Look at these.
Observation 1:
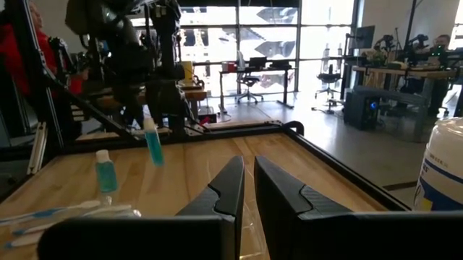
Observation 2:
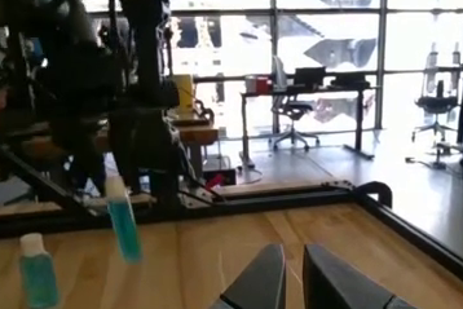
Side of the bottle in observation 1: left.
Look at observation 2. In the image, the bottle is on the left.
